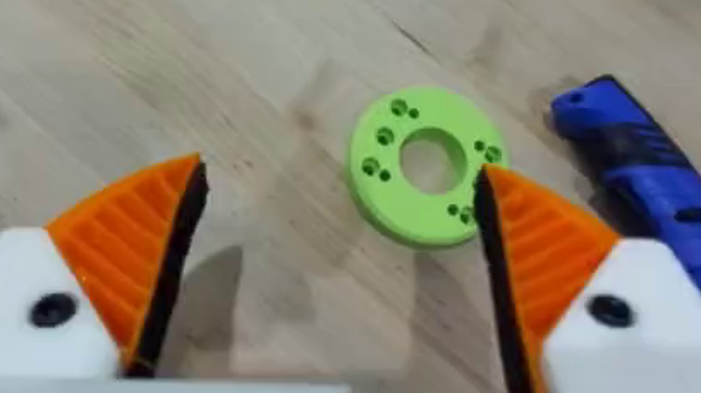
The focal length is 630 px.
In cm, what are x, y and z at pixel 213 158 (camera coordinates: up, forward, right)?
(2.1, 33.6, -7.4)

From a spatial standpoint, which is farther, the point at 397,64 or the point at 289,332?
the point at 397,64

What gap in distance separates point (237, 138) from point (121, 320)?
197 millimetres

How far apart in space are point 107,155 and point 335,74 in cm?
13.5

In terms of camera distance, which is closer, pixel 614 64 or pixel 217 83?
pixel 217 83

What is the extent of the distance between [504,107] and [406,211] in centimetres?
9.9

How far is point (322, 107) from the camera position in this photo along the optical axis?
1.163 ft

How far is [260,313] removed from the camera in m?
0.32

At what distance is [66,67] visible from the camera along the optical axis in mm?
333

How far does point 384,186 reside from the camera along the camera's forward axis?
330 millimetres

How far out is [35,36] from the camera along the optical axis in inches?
13.14

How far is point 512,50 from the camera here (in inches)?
15.23

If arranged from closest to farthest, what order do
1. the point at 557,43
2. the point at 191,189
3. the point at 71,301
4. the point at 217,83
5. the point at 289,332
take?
the point at 71,301
the point at 191,189
the point at 289,332
the point at 217,83
the point at 557,43

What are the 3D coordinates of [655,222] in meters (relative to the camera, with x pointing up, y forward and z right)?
(-0.013, 0.339, 0.159)

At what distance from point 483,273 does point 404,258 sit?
0.04 meters

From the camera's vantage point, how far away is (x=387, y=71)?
0.37 meters

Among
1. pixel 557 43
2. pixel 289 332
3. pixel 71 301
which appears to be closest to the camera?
pixel 71 301

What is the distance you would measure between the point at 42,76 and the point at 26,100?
0.051 feet

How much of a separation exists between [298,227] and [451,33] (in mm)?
154

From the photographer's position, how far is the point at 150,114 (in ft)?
1.10

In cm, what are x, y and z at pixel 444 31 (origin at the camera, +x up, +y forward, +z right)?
(10.1, 38.1, 5.7)

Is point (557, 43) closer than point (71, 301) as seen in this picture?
No

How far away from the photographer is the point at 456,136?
34.4cm
